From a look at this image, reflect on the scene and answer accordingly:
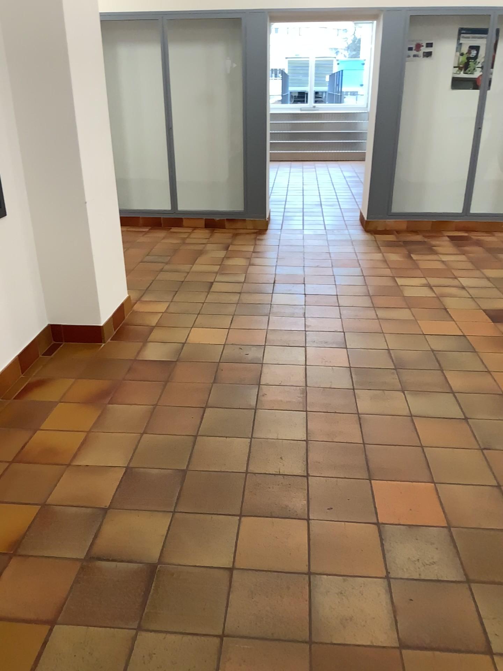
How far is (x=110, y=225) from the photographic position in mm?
3578

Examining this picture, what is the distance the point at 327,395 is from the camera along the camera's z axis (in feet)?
9.48

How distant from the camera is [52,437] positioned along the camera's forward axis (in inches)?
100.0

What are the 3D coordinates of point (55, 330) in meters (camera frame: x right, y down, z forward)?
(-1.21, 0.01, 3.46)

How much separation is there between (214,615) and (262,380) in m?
1.49

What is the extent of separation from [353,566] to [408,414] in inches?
40.8

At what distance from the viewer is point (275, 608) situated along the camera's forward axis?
1.71 metres

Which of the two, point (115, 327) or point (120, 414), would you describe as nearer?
point (120, 414)

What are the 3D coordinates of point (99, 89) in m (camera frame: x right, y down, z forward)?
(-0.90, -1.43, 3.33)

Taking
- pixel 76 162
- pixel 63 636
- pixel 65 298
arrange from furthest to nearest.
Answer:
1. pixel 65 298
2. pixel 76 162
3. pixel 63 636

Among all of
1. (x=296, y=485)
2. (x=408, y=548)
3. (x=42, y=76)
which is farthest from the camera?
(x=42, y=76)

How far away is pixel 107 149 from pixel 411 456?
8.44ft

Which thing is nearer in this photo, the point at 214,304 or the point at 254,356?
the point at 254,356

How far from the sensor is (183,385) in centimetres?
300

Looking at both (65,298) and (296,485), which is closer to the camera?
(296,485)

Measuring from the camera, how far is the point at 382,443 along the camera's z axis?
2.51 meters

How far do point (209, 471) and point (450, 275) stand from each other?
3.24 meters

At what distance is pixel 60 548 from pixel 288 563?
0.79 metres

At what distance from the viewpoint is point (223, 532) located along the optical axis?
79.1 inches

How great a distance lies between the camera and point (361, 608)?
171 cm

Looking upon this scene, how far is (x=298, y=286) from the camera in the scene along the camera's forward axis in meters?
4.51

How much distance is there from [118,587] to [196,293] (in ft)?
9.13

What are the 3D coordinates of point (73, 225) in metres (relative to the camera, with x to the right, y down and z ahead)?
(-1.03, -0.60, 3.24)
